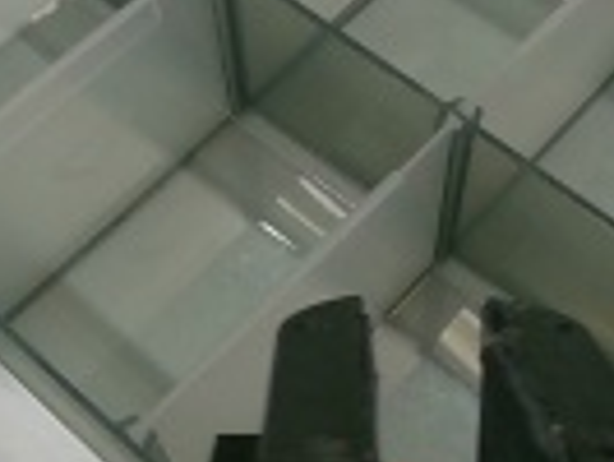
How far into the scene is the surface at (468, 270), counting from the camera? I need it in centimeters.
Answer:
17.2 centimeters
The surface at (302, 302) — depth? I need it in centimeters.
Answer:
13.0 centimeters
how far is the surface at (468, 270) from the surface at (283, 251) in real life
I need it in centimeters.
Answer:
3.2 centimeters
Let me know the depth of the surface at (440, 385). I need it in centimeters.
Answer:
16.2 centimeters
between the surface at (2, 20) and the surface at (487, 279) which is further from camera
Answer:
the surface at (2, 20)
